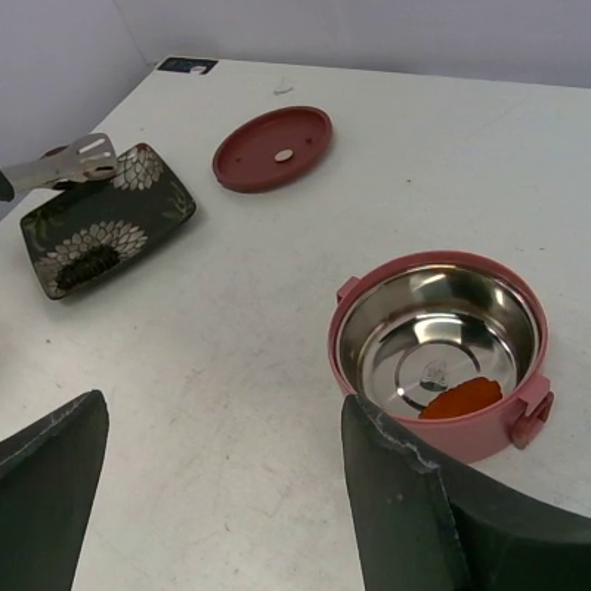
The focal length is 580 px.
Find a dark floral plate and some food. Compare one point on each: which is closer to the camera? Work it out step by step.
Dark floral plate: at (96, 225), depth ~ 69.7 cm
Food: at (477, 393), depth ~ 40.7 cm
Compare the depths: 40.7 < 69.7
Answer: food
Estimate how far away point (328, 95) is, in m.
0.711
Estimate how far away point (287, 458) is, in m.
0.449
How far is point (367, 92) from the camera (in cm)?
68.8
